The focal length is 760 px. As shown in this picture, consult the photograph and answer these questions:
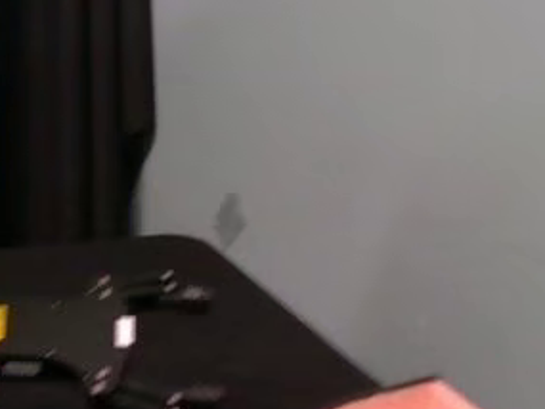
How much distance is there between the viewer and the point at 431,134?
0.613 metres

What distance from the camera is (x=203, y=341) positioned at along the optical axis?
0.716 m

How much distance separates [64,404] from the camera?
0.597 meters

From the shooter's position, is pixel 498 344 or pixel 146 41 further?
pixel 146 41

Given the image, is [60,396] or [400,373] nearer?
[60,396]

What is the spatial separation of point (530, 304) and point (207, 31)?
541 millimetres

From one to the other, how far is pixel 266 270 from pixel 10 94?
0.450m

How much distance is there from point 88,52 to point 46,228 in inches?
9.85

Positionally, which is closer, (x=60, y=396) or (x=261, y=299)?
(x=60, y=396)

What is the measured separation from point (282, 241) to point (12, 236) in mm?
468

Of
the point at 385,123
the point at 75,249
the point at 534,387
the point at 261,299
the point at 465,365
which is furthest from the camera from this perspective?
the point at 75,249

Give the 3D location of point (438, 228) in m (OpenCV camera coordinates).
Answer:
(0.136, 0.020, 0.613)

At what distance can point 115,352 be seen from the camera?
0.427 m

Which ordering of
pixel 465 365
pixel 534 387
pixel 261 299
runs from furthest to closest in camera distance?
pixel 261 299, pixel 465 365, pixel 534 387

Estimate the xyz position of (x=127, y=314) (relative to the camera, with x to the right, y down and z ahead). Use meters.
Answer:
(-0.087, 0.066, 0.452)

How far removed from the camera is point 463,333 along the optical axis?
596mm

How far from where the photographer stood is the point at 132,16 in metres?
1.030

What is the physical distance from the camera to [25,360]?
415mm

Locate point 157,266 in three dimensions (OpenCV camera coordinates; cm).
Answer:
(-13.1, 7.2, 86.7)

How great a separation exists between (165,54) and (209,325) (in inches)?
16.79

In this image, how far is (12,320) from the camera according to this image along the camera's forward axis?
429 mm

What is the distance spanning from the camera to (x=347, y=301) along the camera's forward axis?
0.726 meters

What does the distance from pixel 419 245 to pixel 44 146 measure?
2.000 feet
